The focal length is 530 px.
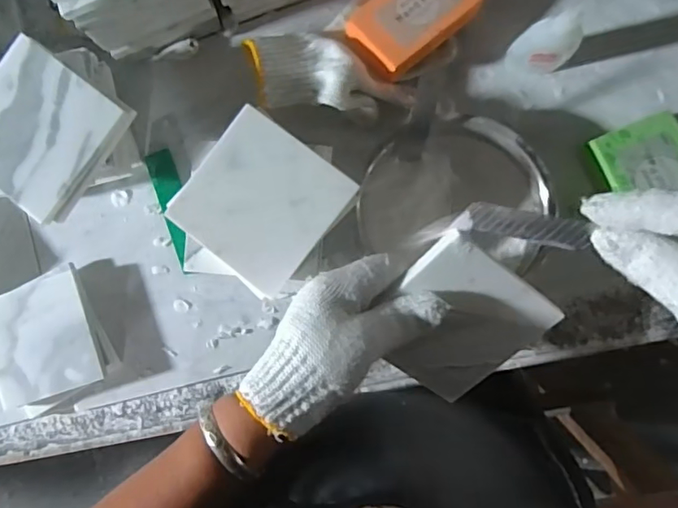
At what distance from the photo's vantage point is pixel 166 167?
0.465 metres

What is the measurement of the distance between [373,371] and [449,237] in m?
0.192

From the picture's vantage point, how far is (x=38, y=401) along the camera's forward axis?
44.0 cm

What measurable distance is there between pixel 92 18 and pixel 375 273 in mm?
289

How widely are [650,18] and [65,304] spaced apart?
54.5cm

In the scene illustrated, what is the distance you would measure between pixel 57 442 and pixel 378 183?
39.2 cm

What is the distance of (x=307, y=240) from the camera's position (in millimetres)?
368

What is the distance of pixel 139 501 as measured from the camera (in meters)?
0.309

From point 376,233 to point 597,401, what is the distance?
0.785m

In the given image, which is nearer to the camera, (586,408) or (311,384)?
(311,384)

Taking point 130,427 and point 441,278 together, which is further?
point 130,427

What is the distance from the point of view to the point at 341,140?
0.475 metres

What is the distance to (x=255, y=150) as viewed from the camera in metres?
0.369

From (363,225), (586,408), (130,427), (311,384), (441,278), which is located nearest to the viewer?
(311,384)

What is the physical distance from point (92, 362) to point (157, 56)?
286mm

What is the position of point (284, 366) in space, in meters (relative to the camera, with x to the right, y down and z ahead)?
(-0.035, 0.068, 0.323)

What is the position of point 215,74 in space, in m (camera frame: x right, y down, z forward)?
(-0.116, -0.166, 0.474)

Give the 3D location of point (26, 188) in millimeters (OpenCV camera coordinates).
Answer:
(-227, -47, 350)

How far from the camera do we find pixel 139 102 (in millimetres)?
473

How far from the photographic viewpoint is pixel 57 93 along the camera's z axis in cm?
35.0

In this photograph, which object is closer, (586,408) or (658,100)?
(658,100)

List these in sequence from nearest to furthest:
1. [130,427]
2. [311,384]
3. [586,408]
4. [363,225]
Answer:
[311,384] → [363,225] → [130,427] → [586,408]

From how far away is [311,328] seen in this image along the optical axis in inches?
12.78
